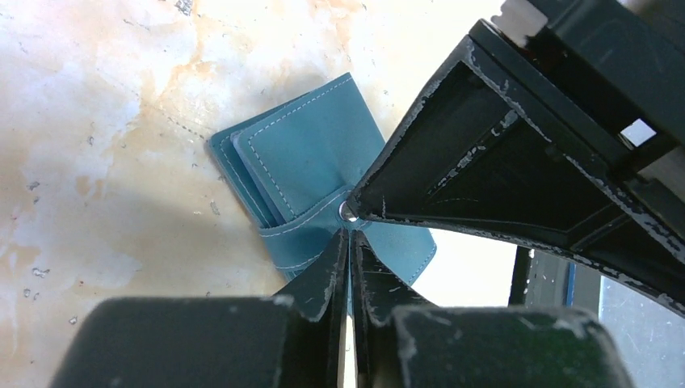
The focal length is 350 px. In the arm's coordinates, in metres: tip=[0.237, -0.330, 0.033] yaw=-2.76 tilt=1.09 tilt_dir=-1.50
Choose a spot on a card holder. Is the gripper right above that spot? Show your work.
Card holder: at (296, 155)
Where the gripper would land: (319, 239)
Error right in the image: about -0.023 m
Error up in the image: about 0.035 m
Image right, in the arm's axes = (cos(yaw), sin(yaw)) = (cos(-2.76), sin(-2.76)) = (-0.928, -0.372)
Image up, in the arm's axes = (-sin(yaw), cos(yaw)) = (0.372, -0.928)
Move = error right * image right + error up * image up = -0.023 * (-0.928, -0.372) + 0.035 * (0.372, -0.928) = (0.034, -0.024) m
Target = tip + move = (0.237, -0.330) + (0.034, -0.024) = (0.271, -0.354) m
Length of the move = sqrt(0.034^2 + (-0.024)^2) = 0.042 m
Lined up (within 0.02 m)? 0.042 >= 0.02, so no
